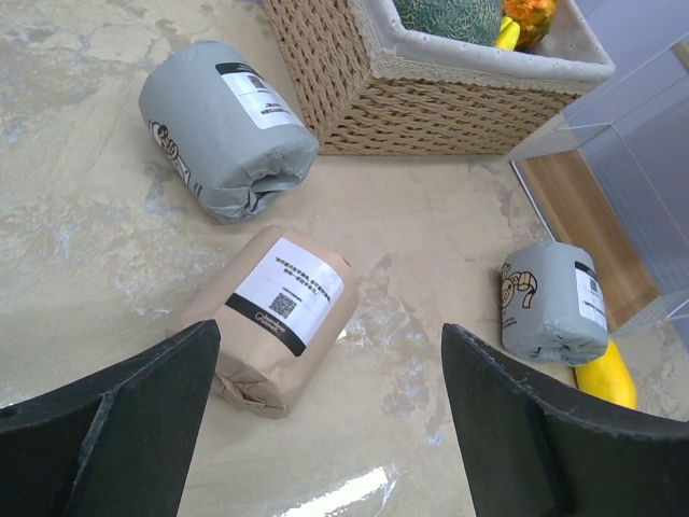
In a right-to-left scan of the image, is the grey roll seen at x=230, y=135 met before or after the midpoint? after
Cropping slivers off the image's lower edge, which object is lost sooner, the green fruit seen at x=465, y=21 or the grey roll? the grey roll
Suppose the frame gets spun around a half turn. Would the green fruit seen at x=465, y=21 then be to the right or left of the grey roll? left
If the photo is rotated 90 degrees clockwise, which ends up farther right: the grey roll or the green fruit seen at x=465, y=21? the green fruit
